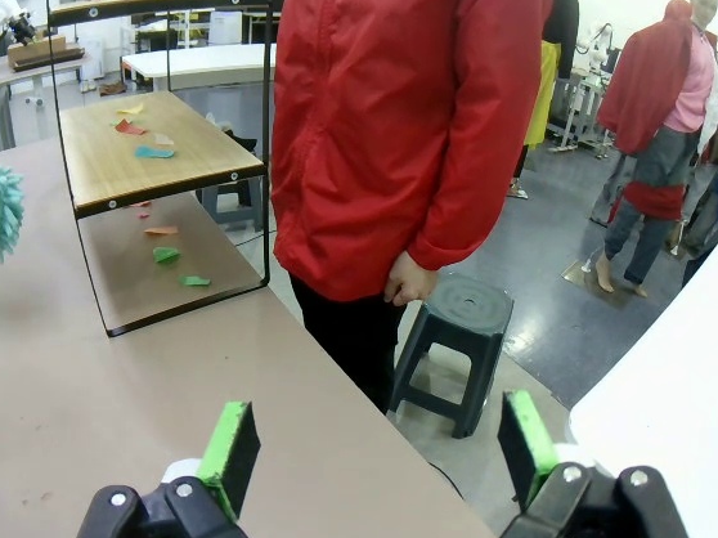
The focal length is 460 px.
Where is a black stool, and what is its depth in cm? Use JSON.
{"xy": [457, 340], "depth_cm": 126.4}
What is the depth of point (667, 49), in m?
1.585
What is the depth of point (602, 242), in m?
2.657
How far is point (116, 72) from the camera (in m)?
4.804
